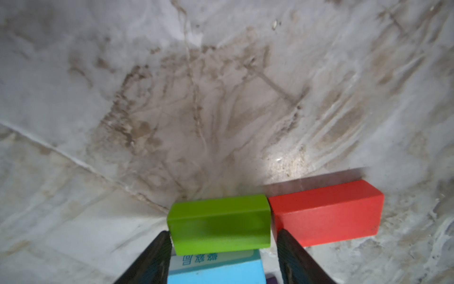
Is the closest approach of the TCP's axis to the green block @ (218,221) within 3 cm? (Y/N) Y
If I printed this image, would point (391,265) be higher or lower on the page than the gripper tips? lower
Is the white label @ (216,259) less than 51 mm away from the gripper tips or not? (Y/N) Y
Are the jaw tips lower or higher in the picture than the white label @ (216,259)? higher
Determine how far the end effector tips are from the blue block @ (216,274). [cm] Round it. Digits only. 3
